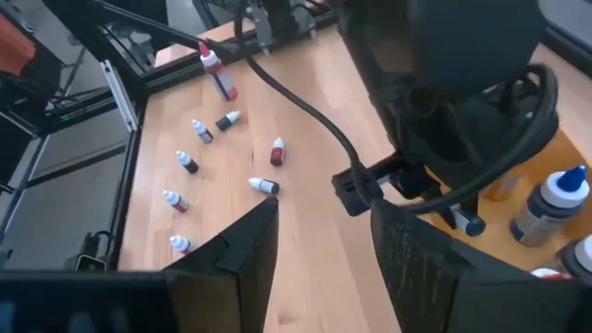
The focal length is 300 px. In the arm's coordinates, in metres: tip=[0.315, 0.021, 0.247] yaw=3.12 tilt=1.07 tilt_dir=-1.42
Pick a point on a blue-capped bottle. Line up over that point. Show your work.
Blue-capped bottle: at (558, 195)
Going straight down, the gripper lands: below the picture
Gap right in the picture ≈ 0.162 m
Gap up in the picture ≈ 0.078 m
Picture right, in the arm's axes = (cos(yaw), sin(yaw)) = (cos(3.12), sin(3.12)) = (-1.000, 0.022)
Picture up, in the arm's axes = (-sin(yaw), cos(yaw)) = (-0.022, -1.000)
Move = gap right * picture right + gap up * picture up = 0.162 * (-1.000, 0.022) + 0.078 * (-0.022, -1.000) = (-0.164, -0.074) m
New position = tip + move = (0.315, 0.021) + (-0.164, -0.074) = (0.151, -0.053) m
Distance to move = sqrt((-0.164)^2 + (-0.074)^2) = 0.180 m
Lined up already (within 0.02 m)? 0.180 >= 0.02, so no
